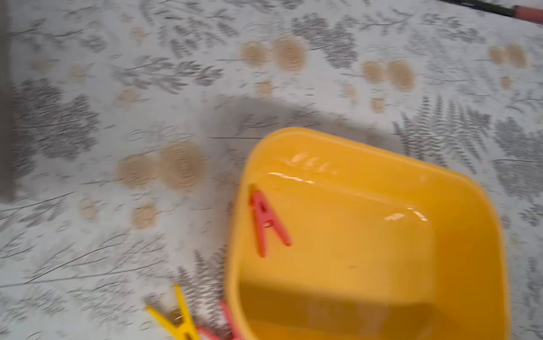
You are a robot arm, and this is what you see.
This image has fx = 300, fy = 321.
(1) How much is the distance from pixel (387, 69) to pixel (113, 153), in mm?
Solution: about 321 mm
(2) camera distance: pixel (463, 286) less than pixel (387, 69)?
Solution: yes
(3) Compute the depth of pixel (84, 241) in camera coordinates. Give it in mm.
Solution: about 216 mm
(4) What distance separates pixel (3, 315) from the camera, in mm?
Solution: about 181 mm
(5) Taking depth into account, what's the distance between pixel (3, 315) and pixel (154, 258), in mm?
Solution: about 113 mm
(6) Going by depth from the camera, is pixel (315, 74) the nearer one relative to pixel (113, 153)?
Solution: no
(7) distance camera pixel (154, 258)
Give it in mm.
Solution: about 235 mm
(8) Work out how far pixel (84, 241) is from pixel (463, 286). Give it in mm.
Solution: about 361 mm
